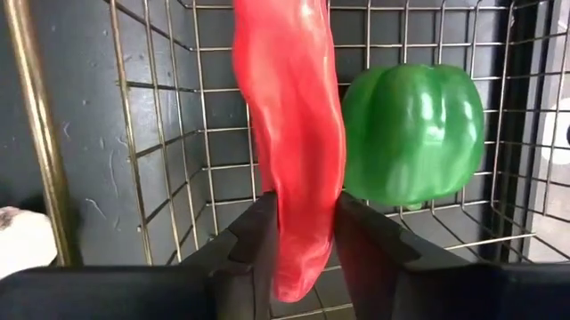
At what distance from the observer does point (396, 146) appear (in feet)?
0.473

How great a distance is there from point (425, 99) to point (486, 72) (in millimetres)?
125

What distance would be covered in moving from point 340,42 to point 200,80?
9.7cm

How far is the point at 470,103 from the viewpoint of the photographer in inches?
5.79

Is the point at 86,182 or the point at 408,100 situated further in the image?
the point at 86,182

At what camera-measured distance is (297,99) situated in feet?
0.309

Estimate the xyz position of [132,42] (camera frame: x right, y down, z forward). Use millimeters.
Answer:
(-90, -69, 172)

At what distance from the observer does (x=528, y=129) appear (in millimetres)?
221

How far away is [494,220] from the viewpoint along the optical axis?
245mm

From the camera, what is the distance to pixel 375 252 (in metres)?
0.069

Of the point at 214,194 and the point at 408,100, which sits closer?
the point at 408,100

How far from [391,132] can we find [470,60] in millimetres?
129

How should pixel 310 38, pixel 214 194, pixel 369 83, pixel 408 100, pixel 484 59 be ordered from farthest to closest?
pixel 484 59, pixel 214 194, pixel 369 83, pixel 408 100, pixel 310 38

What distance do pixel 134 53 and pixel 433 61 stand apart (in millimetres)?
204

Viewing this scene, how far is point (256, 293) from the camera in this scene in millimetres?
65

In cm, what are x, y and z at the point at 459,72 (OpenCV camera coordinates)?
(9.4, -4.6, 15.4)

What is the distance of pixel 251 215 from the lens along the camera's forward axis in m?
0.084

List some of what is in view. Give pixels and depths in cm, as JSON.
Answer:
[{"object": "long red chilli", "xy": [289, 116], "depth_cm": 9.6}, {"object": "green pepper", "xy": [414, 133], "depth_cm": 14.1}]
